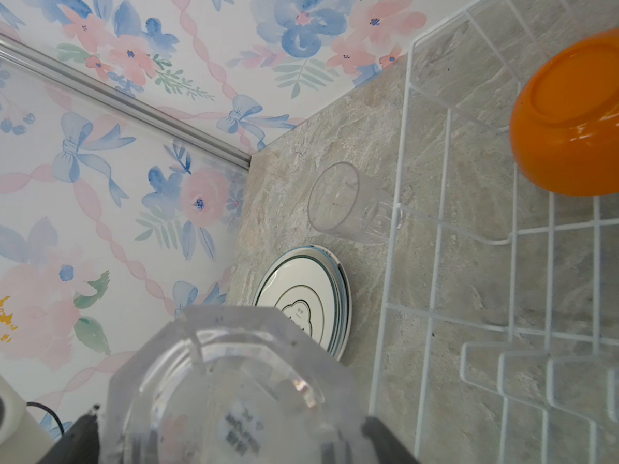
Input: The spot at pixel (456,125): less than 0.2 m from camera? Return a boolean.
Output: false
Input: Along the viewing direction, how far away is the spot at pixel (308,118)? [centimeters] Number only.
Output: 73.6
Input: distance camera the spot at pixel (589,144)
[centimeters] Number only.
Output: 28.9
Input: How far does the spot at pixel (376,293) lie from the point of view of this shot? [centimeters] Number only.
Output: 45.9
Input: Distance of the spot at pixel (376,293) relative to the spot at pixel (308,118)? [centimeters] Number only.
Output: 41.0
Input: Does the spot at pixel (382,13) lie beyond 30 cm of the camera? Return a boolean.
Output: true
